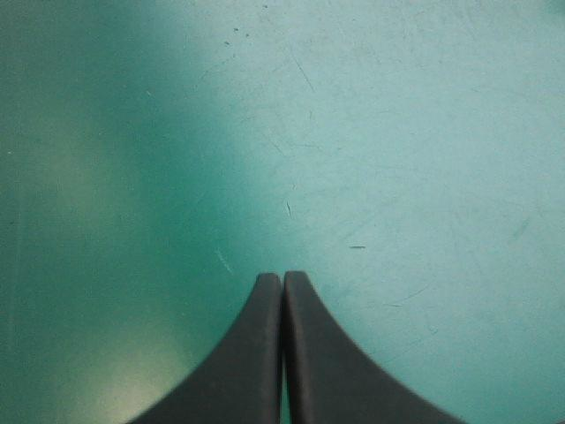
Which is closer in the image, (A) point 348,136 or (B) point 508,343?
(B) point 508,343

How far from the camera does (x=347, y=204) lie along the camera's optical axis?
281 millimetres

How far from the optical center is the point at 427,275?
26.4 cm

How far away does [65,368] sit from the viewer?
26.9cm

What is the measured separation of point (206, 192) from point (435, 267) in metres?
0.153

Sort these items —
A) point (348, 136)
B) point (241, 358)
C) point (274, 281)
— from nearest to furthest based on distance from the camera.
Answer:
point (241, 358) < point (274, 281) < point (348, 136)

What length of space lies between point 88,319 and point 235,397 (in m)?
0.246

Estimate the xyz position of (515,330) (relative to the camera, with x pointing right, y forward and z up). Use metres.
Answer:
(0.134, 0.251, -0.080)

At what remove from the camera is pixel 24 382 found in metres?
0.268

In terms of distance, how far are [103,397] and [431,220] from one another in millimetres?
224

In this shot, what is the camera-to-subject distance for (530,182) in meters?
0.275

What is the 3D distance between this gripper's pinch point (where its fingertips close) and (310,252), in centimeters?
15.6

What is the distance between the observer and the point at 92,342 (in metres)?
0.272

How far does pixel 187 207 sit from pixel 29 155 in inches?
4.98

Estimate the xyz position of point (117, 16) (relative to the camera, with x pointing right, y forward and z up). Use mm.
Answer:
(-127, 348, 138)

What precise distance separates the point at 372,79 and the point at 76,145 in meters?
0.216

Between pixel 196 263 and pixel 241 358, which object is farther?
pixel 196 263

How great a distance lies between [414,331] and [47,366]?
222 millimetres

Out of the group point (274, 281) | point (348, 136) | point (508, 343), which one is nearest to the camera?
point (274, 281)

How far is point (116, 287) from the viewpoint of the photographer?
281mm

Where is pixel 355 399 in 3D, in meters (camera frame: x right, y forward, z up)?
(0.011, 0.063, -0.030)

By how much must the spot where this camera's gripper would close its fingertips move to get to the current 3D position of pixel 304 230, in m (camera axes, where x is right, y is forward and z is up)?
(0.015, 0.159, 0.005)

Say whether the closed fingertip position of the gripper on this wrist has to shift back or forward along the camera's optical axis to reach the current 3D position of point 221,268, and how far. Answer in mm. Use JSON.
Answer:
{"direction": "forward", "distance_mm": 157}

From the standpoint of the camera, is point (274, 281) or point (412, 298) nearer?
point (274, 281)

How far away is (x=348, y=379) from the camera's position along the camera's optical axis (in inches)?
2.72

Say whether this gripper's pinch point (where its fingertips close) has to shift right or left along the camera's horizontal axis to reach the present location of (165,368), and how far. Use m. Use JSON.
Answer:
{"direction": "left", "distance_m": 0.069}

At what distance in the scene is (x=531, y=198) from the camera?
0.272m
